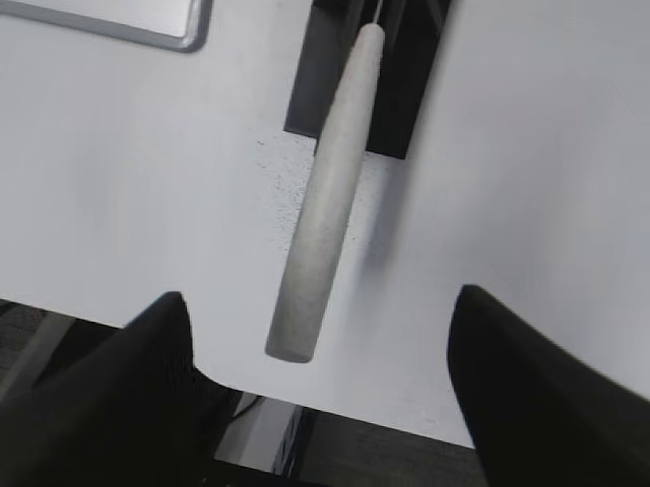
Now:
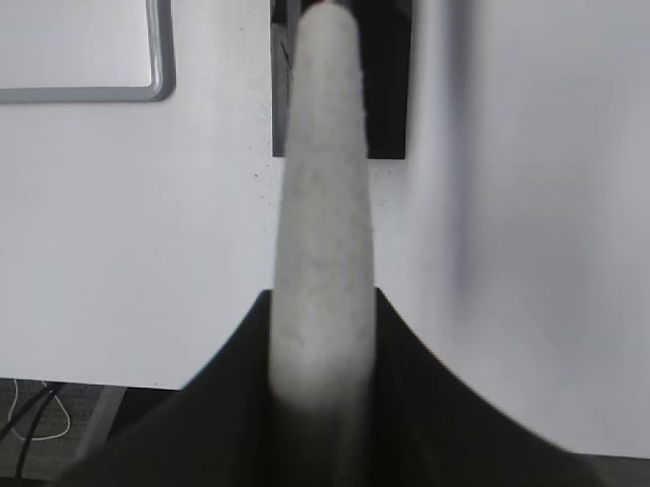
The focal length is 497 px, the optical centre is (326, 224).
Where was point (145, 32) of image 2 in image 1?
out of view
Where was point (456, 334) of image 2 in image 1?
[412, 328]
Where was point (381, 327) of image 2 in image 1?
on the gripper
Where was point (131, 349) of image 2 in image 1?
[104, 283]
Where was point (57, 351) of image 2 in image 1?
[30, 270]
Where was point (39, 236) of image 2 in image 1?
[36, 156]
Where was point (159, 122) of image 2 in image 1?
[182, 72]
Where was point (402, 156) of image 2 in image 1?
[402, 156]
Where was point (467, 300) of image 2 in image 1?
[429, 300]
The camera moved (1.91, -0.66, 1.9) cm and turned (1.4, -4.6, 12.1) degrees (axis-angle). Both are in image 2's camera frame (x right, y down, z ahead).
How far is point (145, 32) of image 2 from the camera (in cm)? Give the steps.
In image 1: out of view, so can't triangulate
Estimated depth ≈ 28.8 cm
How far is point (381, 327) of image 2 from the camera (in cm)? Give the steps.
In image 1: it moves with the camera, so can't triangulate
Estimated depth ≈ 9.7 cm
